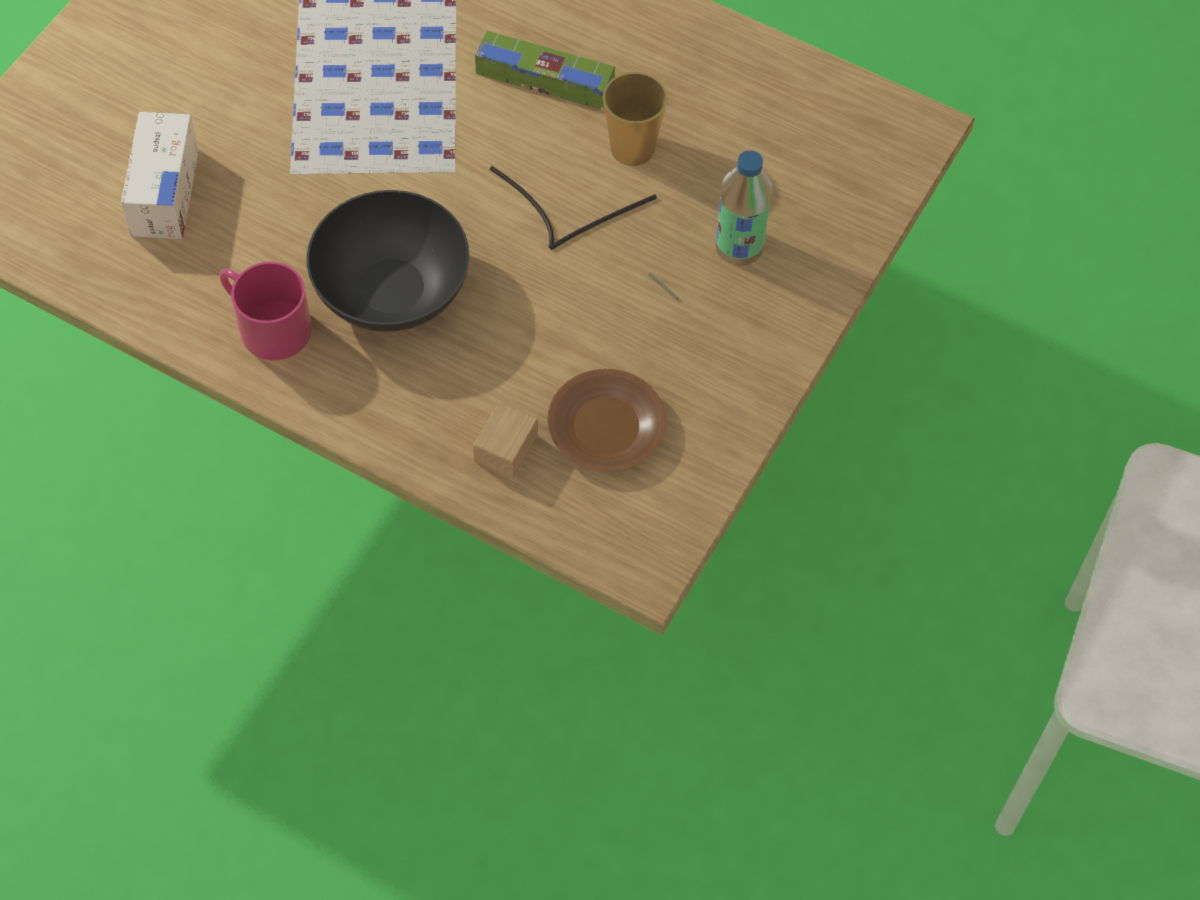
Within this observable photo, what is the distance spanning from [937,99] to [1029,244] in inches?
12.98

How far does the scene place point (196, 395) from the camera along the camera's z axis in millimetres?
3419

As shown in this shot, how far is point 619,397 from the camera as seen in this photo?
8.489 feet

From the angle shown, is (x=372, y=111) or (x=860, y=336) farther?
(x=860, y=336)

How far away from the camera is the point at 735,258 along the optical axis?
267.8cm

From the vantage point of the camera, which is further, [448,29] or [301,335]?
[448,29]

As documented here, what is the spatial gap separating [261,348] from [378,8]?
1.849 ft

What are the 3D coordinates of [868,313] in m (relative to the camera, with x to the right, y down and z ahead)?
(0.438, -0.223, 3.517)

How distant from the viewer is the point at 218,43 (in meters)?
2.849

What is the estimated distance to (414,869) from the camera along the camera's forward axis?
3.045 m

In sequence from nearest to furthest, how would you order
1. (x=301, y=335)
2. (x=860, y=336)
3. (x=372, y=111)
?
(x=301, y=335) → (x=372, y=111) → (x=860, y=336)

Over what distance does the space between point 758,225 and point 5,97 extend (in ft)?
3.276

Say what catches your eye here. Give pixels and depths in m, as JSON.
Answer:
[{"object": "mug", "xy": [270, 309], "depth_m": 2.642}, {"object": "bowl", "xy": [388, 260], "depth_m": 2.680}]

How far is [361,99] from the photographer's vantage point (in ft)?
9.210

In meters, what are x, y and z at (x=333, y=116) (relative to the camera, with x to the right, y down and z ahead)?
(-0.345, -0.432, 2.793)

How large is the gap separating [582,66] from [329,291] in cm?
46.1

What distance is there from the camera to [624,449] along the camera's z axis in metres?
2.554

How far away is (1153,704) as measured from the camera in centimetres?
269.1
